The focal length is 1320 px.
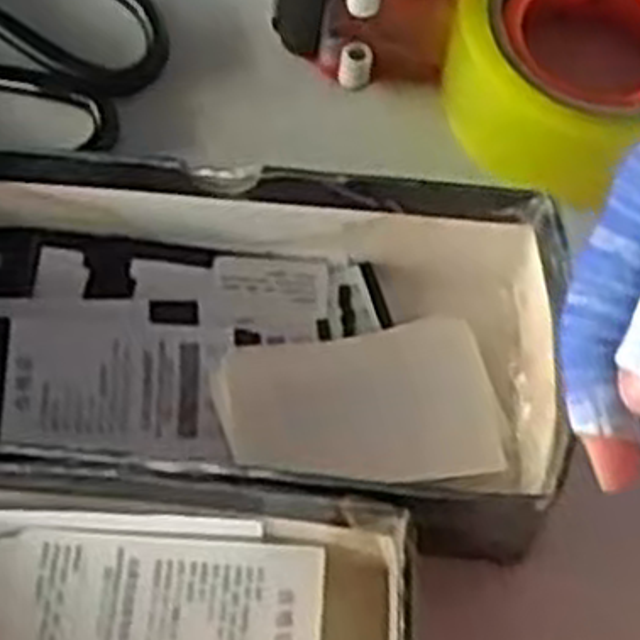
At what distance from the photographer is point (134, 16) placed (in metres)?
0.520

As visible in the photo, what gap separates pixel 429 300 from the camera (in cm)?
48.4

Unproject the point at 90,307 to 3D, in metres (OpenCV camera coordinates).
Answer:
(-0.077, -0.004, 0.441)

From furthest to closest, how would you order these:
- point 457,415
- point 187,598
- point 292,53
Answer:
point 292,53, point 457,415, point 187,598

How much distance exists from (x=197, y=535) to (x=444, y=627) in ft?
0.274

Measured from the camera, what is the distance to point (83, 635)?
1.281 ft

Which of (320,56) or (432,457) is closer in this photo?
(432,457)

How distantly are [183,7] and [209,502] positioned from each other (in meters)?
0.236

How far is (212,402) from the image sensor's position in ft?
1.412

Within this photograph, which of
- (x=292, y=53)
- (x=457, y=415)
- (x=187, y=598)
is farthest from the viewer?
(x=292, y=53)

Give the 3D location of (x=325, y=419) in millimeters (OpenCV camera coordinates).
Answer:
(2, 32, 434)

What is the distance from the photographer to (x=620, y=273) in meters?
0.360

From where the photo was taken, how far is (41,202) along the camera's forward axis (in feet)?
1.494

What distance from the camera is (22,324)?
434 mm

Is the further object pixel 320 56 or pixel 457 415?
pixel 320 56

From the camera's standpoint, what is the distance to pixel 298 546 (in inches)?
15.95

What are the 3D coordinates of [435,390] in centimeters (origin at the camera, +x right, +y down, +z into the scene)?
(3.9, 2.3, 44.5)

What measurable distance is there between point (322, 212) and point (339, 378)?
0.185 ft

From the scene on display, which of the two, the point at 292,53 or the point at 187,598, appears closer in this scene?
the point at 187,598

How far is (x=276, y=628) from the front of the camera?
394 mm

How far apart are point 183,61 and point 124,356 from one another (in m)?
0.141

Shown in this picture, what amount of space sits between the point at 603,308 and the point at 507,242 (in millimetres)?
95

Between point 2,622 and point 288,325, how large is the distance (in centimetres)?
13.4
